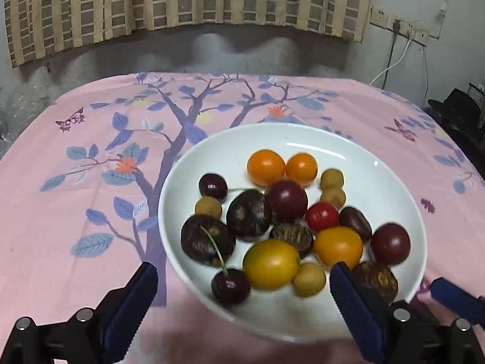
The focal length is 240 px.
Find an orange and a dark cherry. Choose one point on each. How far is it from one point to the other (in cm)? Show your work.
Orange: at (265, 167), depth ≈ 23.6 cm
Dark cherry: at (230, 289), depth ≈ 14.9 cm
Offset in the image plane ≈ 9.5 cm
Depth offset = 23.6 - 14.9 = 8.7 cm
Total distance = √(offset in the image plane² + depth offset²) = √(9.5² + 8.7²) = 12.9 cm
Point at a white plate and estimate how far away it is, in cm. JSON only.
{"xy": [278, 314], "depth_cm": 16.2}
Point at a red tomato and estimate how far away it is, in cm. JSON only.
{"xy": [321, 216], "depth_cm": 19.8}
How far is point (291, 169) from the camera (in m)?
0.243
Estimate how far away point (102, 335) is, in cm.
6.2
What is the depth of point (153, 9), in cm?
51.1
